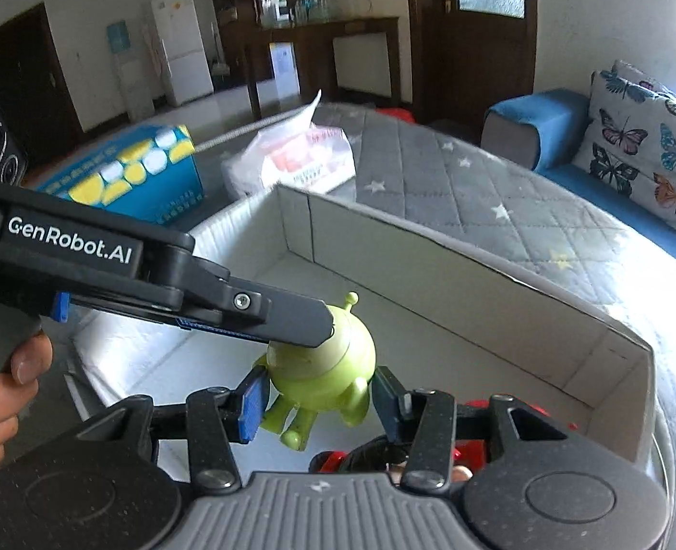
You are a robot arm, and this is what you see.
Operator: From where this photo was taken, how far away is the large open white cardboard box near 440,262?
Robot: 21.0 centimeters
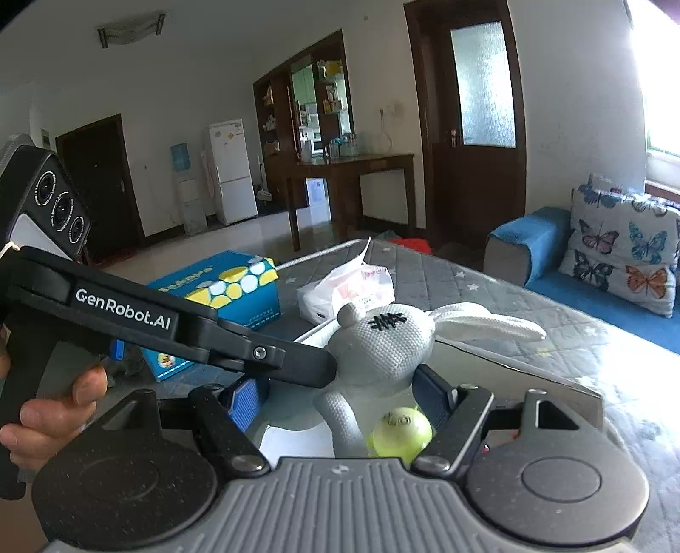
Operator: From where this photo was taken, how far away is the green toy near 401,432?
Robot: 22.7 centimeters
